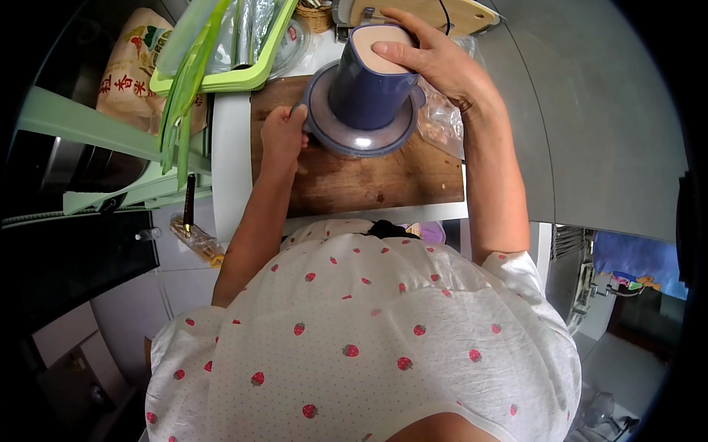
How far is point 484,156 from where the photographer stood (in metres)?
0.183

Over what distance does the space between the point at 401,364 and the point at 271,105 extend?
46.8cm

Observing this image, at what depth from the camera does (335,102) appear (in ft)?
0.874

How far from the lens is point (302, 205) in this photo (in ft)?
1.341

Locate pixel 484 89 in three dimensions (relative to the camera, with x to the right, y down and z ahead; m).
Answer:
(0.115, -0.119, 0.139)

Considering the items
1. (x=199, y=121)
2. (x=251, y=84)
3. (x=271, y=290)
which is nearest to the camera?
(x=271, y=290)

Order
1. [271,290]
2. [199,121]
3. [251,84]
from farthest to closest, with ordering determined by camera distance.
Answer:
[199,121], [251,84], [271,290]

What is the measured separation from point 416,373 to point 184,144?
37.1 cm

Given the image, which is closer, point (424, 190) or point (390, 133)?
point (390, 133)

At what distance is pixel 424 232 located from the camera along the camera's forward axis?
4.212ft

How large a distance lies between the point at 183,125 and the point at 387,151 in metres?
0.307

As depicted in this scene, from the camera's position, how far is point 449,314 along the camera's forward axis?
15.8cm

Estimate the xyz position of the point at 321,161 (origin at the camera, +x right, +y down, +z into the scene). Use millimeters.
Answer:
(-52, -131, 416)

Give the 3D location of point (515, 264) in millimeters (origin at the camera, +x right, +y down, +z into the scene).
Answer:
(179, 37, 195)

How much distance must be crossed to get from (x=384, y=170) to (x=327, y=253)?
259mm

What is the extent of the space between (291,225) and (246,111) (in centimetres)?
29.3

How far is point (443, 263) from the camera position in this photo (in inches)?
8.74

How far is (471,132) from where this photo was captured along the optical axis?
0.180 m

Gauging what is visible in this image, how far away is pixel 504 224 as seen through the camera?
0.657 ft

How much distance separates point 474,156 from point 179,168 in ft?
1.251

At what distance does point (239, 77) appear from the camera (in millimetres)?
244

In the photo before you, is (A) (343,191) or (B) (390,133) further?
(A) (343,191)
